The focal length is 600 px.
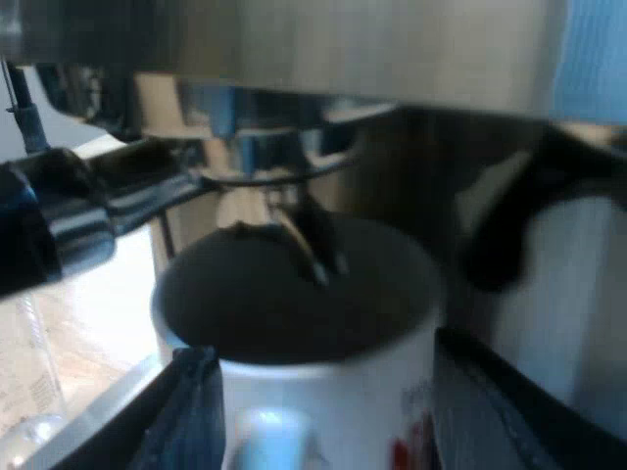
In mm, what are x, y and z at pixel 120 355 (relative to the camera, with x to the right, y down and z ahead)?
(-124, 68, 370)

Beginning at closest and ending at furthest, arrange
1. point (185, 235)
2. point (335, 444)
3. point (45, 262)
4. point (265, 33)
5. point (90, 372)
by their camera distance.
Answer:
1. point (265, 33)
2. point (45, 262)
3. point (335, 444)
4. point (185, 235)
5. point (90, 372)

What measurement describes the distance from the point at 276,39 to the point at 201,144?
6.1 cm

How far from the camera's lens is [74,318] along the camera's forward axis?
0.406 metres

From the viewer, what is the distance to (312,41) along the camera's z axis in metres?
0.066

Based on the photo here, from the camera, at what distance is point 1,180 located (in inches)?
4.51

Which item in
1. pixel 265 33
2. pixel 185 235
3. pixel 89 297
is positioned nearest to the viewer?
pixel 265 33

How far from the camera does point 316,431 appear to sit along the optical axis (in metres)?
0.144

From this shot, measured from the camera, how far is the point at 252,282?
0.164 meters

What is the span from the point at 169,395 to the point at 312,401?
0.159 ft

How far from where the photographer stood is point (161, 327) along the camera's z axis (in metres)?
0.149

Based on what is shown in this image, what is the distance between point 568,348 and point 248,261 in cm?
10.4

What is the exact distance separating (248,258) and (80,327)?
272mm

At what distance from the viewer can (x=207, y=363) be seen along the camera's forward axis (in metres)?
0.113

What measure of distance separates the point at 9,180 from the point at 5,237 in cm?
1.1

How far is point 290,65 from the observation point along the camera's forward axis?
2.68 inches

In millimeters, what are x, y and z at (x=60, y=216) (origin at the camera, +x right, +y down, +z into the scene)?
(-51, -6, 117)

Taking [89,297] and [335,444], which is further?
[89,297]

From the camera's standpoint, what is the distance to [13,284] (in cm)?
11.7

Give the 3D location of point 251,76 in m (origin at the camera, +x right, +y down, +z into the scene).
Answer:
(-0.008, -0.020, 0.072)

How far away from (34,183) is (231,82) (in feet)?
0.204

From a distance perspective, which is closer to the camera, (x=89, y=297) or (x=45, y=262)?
(x=45, y=262)

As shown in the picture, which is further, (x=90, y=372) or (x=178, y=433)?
(x=90, y=372)
